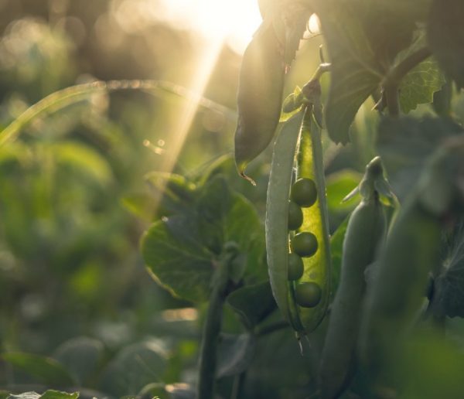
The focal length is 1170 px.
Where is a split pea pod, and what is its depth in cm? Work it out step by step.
Pixel: (312, 230)
Endpoints: (296, 114), (301, 333)
Size in pixels = sqrt((301 - 296)^2 + (333 - 114)^2) = 219 px
Real size ≈ 7.2 cm
Depth = focal length * real size / size in pixels = 1170 * 7.2 / 219 = 38.5 cm
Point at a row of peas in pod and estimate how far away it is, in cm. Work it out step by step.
Pixel: (301, 243)
Endpoints: (300, 179), (305, 306)
Size in pixels = sqrt((305 - 300)^2 + (306 - 179)^2) = 127 px
Real size ≈ 4.1 cm
Depth = focal length * real size / size in pixels = 1170 * 4.1 / 127 = 37.8 cm
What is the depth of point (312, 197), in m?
0.380
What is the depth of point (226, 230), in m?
0.469
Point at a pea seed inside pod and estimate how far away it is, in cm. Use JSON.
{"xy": [295, 216], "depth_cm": 37.8}
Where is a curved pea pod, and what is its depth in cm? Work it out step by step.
Pixel: (352, 284)
Endpoints: (326, 398), (377, 157)
Size in pixels = sqrt((377 - 326)^2 + (398 - 157)^2) = 246 px
Real size ≈ 8.2 cm
Depth = focal length * real size / size in pixels = 1170 * 8.2 / 246 = 39.0 cm
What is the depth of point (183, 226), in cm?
47.2
